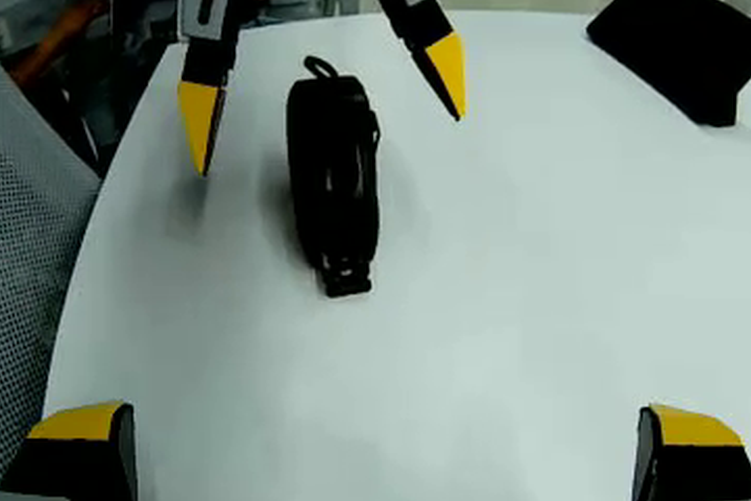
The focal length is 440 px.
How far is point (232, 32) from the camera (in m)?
0.204
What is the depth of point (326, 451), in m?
0.167
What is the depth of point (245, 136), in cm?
34.4
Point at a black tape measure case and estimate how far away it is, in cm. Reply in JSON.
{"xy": [332, 122], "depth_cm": 22.4}
